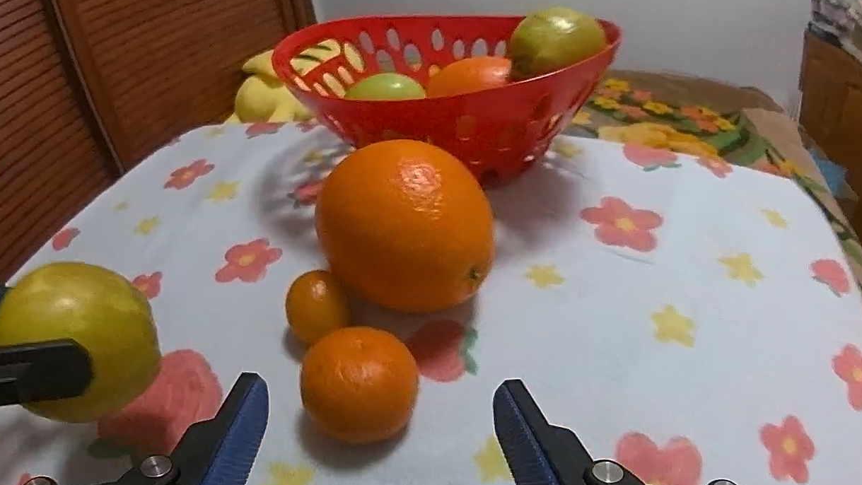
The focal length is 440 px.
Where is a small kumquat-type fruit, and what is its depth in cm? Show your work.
Position in the image: (317, 307)
Edges: (287, 321), (341, 290)
Size in pixels = sqrt((341 - 287)^2 + (321 - 290)^2) = 62 px
Actual size: about 2.9 cm
Distance from the camera = focal length * actual size / size in pixels = 440 * 2.9 / 62 = 20.6 cm
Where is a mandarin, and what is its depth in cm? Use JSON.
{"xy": [360, 384], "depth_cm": 14.6}
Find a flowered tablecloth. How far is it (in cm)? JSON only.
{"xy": [710, 309], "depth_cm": 17.6}
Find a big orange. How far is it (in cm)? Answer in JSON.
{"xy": [406, 223], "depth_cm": 16.8}
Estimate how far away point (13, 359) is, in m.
0.093
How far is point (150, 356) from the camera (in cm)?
13.7
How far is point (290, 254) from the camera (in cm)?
26.8
